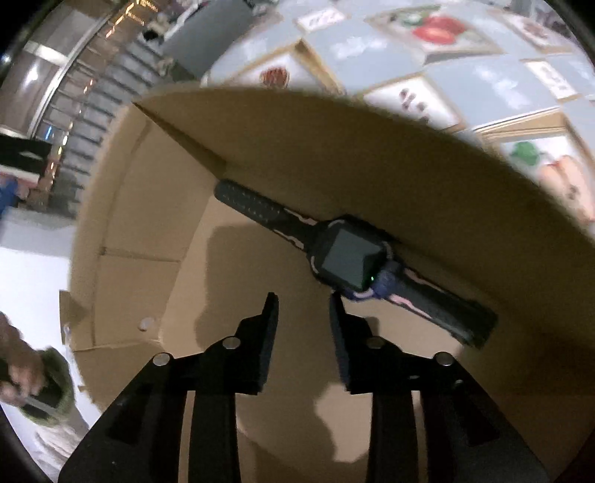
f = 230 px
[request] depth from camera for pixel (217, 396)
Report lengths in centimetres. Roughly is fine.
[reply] 5cm.
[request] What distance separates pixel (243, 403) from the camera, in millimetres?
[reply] 133mm.
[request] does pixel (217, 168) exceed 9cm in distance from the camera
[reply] Yes.
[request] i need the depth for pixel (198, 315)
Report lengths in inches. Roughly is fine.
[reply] 6in.
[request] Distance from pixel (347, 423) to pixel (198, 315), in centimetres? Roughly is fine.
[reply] 13cm.
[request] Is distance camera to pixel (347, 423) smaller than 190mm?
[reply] Yes.
